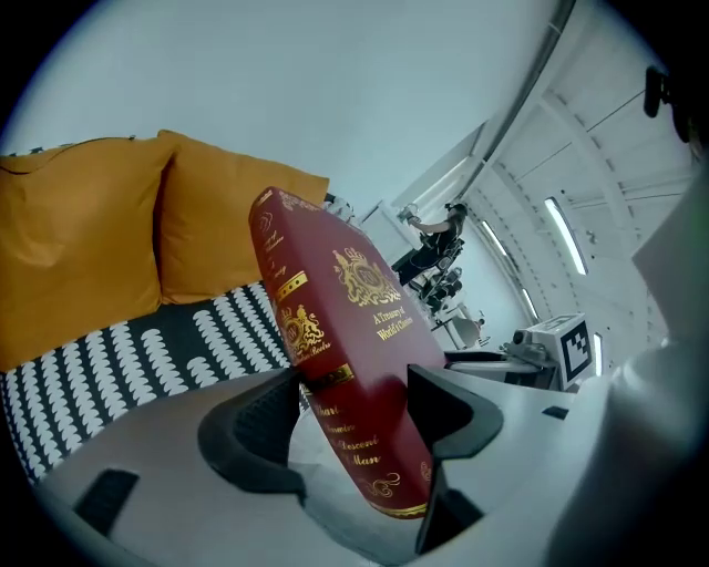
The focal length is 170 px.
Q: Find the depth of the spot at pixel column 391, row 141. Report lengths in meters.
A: 0.683 meters.
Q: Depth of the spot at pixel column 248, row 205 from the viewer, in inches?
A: 12.4 inches.
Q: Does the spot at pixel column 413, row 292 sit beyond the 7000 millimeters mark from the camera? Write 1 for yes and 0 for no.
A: 0
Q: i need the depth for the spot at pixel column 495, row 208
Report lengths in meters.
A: 3.268 meters.
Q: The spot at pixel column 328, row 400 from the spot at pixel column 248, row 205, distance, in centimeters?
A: 40.3 centimeters.
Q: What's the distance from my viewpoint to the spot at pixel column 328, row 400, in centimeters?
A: 7.3 centimeters.
